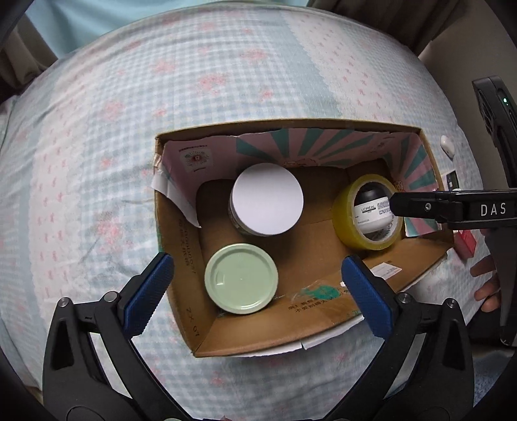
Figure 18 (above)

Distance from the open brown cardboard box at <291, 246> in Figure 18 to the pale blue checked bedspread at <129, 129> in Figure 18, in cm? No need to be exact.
28
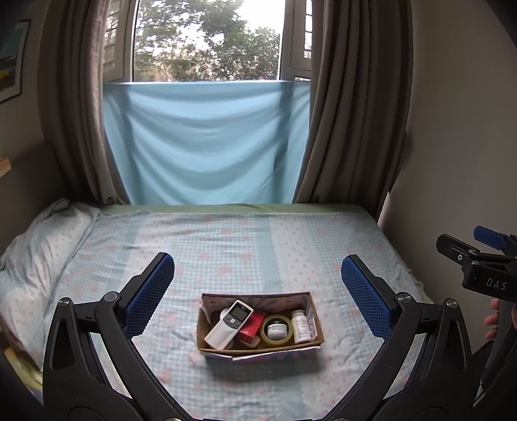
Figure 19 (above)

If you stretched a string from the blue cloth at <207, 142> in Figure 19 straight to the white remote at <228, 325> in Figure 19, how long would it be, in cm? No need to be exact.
84
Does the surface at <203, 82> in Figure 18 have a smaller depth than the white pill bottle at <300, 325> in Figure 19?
yes
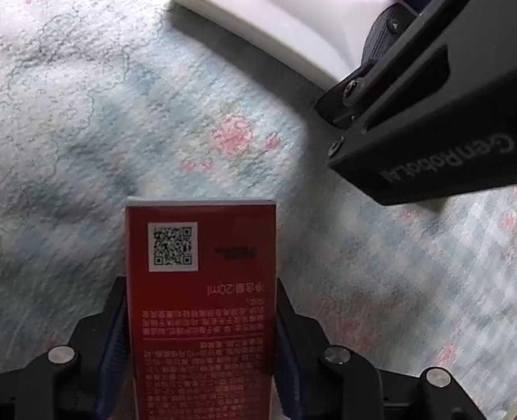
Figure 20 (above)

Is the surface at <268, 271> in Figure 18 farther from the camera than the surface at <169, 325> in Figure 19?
no
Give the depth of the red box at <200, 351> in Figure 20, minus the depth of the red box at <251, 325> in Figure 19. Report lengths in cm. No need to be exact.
-39
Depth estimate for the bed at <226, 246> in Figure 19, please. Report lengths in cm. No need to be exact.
85
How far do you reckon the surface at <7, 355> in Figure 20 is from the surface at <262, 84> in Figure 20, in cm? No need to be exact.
14
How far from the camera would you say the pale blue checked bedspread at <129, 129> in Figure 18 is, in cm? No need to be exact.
24
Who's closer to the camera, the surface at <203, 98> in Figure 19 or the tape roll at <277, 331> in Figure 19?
tape roll at <277, 331> in Figure 19
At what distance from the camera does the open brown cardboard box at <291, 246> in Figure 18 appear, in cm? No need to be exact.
23
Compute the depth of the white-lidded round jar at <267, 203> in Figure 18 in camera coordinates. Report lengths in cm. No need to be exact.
18
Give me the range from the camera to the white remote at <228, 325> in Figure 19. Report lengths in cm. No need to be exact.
47
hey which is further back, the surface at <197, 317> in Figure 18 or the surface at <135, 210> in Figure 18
surface at <135, 210> in Figure 18
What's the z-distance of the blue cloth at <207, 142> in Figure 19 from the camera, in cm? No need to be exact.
97
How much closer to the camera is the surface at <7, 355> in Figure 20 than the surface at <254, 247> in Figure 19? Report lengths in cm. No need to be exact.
76
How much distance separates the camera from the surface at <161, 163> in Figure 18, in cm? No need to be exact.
13
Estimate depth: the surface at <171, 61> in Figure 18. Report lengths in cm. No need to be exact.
28
